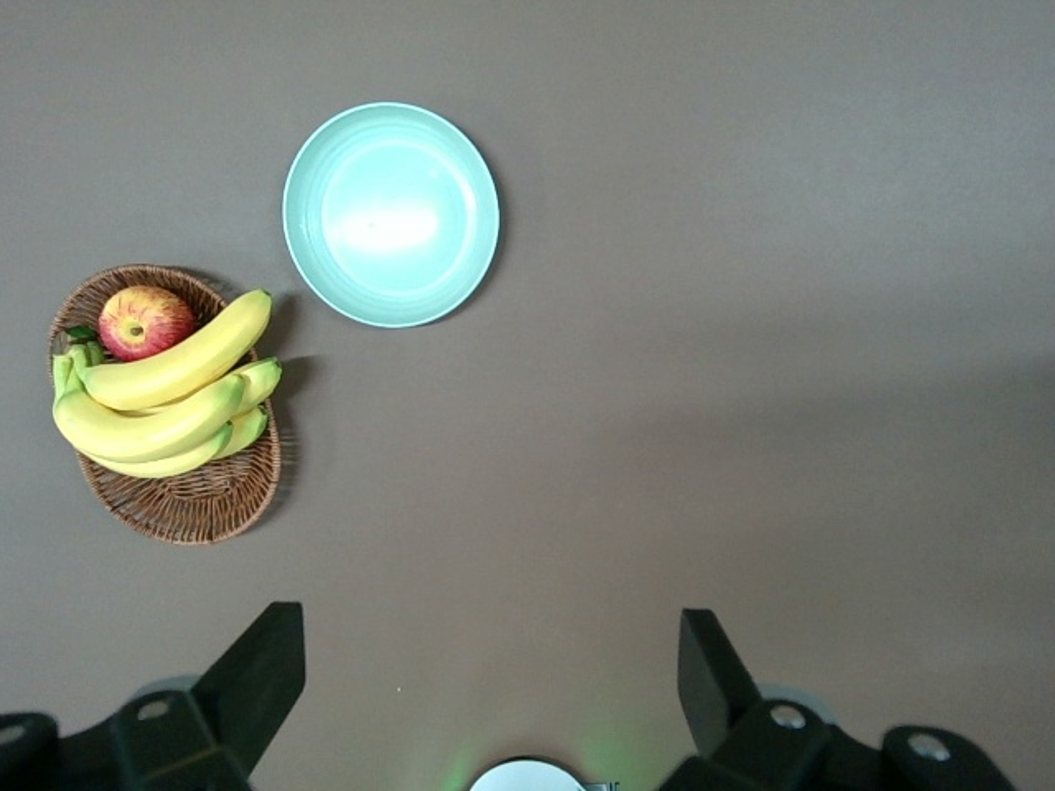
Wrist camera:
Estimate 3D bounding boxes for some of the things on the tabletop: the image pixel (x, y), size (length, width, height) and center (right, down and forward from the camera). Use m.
- turquoise plate: [391, 213]; [0.194, 0.193, 0.020]; [-0.125, -0.165, 0.597] m

